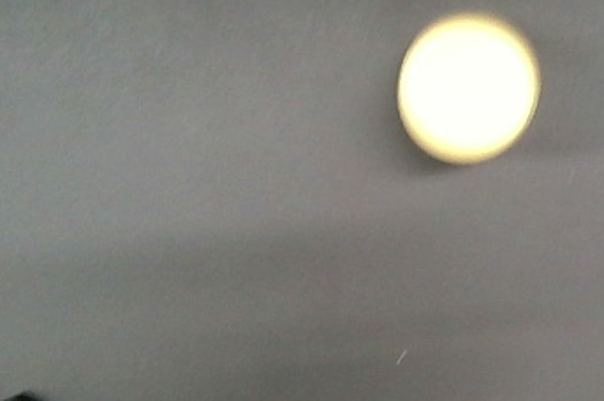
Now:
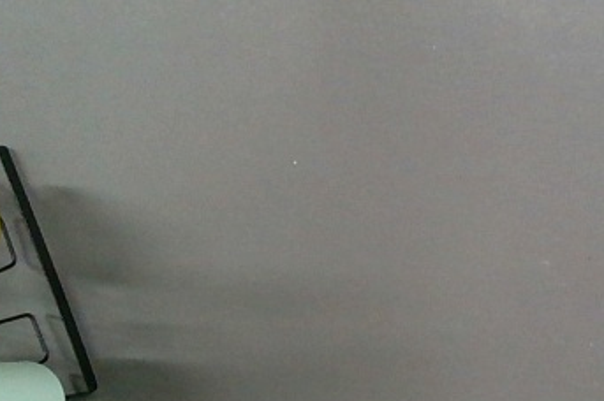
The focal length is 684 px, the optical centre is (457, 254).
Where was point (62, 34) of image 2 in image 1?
[70, 242]
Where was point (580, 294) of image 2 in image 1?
out of view
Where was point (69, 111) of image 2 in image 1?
[99, 337]
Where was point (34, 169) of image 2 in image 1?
out of view
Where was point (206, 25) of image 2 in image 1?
[255, 198]
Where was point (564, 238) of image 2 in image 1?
out of view
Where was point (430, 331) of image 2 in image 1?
out of view
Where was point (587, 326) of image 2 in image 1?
out of view
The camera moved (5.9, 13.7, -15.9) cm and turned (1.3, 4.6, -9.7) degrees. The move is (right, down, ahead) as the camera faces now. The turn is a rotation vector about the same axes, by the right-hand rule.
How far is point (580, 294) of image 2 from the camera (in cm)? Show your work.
Match in image 1: out of view, so can't triangulate
Depth by eye ≈ 59.7 cm
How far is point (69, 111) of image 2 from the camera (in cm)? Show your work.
Match in image 1: (99, 337)
Lens distortion: small
Without the rotation = (99, 337) rotated by (-1.3, -4.6, 9.7) degrees = (14, 288)
Shift in y = 288 - 111 = 177 px
Pixels from centre = 288 - 254 = 34 px
Depth = (focal length × move down - pixels from centre × move ahead) / shift = (684 × 13.7 - 34 × (-15.9)) / 177 = (9370.8 - (-540.6)) / 177 = 9911.4 / 177 = 56.0 cm
